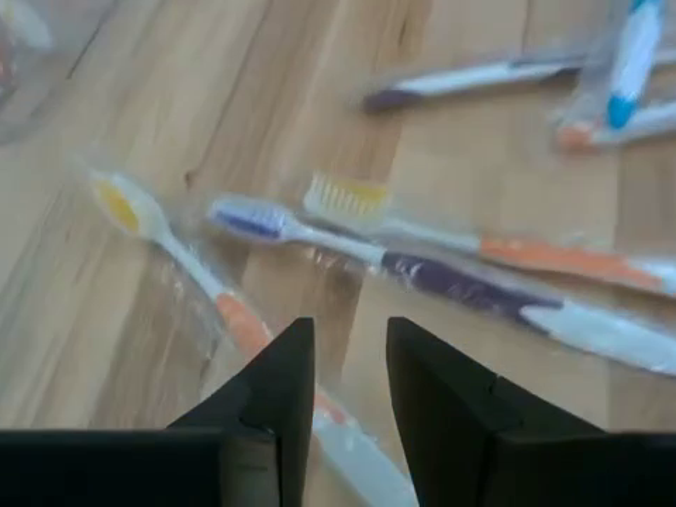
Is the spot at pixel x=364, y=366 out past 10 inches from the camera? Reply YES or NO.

NO

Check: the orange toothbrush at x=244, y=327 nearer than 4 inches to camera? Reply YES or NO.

NO

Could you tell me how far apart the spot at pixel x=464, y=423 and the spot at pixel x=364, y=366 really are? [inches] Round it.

I get 4 inches.

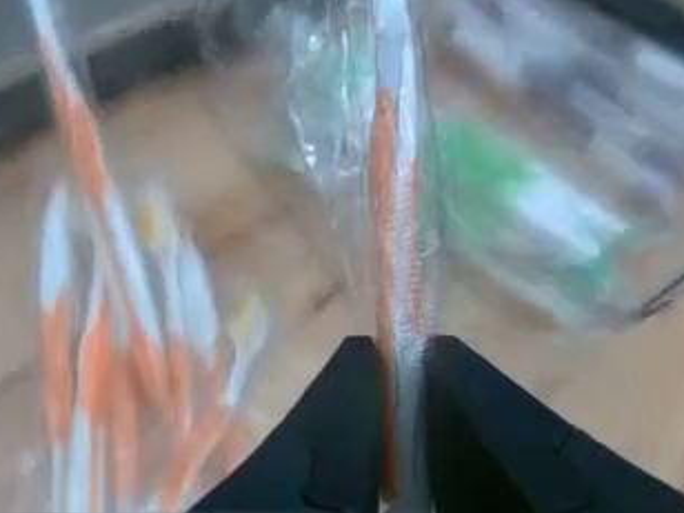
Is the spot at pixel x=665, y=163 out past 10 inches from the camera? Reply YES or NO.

YES

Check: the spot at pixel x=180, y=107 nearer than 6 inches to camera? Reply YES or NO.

NO

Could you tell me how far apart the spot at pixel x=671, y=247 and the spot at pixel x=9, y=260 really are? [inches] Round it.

I get 14 inches.

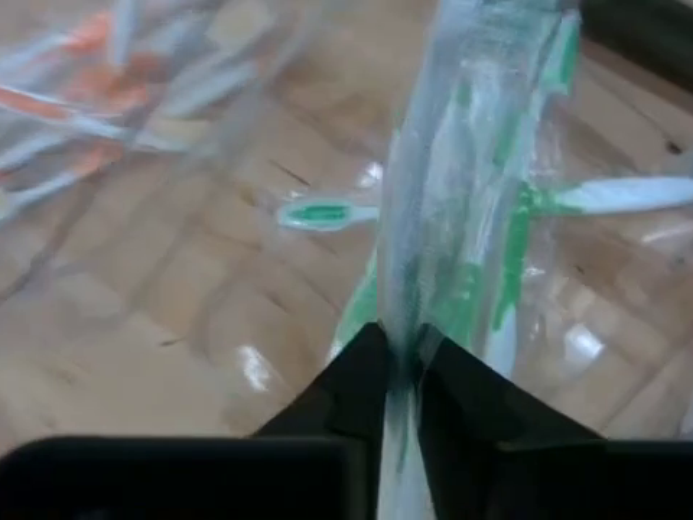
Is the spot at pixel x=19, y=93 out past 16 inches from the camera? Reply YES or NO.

NO

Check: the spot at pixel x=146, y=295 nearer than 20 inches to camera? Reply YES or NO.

YES

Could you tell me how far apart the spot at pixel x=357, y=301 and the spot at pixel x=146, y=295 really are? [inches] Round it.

I get 4 inches.

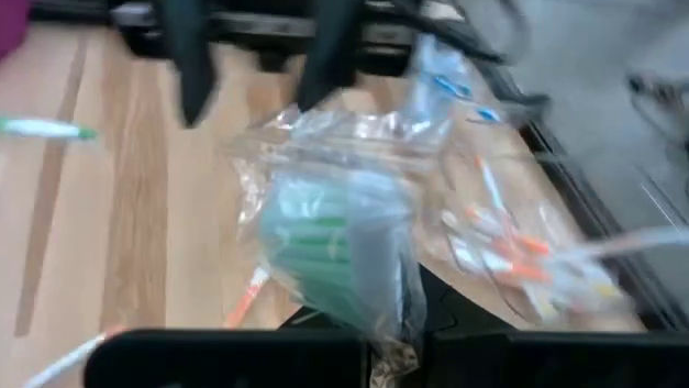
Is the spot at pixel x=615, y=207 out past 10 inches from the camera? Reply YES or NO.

YES

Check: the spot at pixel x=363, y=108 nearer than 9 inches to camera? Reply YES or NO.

NO

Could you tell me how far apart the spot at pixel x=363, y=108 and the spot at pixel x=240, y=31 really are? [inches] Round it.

I get 12 inches.

